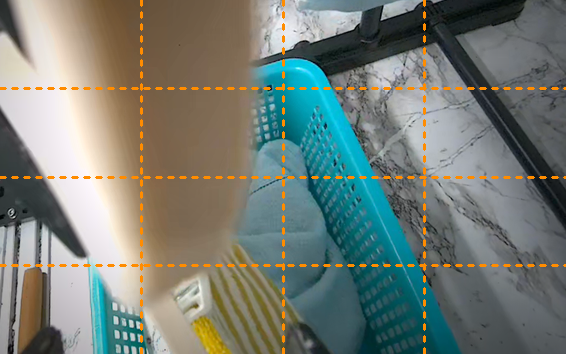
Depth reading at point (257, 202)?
Somewhere near 45.1 cm.
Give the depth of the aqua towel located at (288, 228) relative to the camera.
Roughly 44.1 cm.
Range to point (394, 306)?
Estimated at 39.3 cm.
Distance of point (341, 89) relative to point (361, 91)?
Close to 2.3 cm.
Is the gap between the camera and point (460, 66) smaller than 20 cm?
no
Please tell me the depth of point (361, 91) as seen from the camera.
Its depth is about 55.7 cm.
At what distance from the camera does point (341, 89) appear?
Close to 55.8 cm.
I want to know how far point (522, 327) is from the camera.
The depth is 46.0 cm.
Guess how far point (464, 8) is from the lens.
56.2 cm from the camera.
